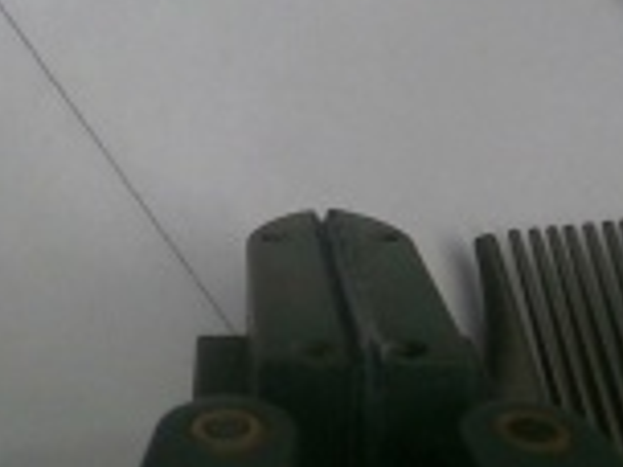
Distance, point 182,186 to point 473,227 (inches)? 1.7 inches
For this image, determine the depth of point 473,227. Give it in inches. 5.3 inches
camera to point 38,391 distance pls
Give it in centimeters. 12.7 centimeters
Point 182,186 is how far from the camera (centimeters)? 13.5 centimeters
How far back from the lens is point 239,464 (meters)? 0.066 meters
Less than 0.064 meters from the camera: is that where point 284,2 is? nope
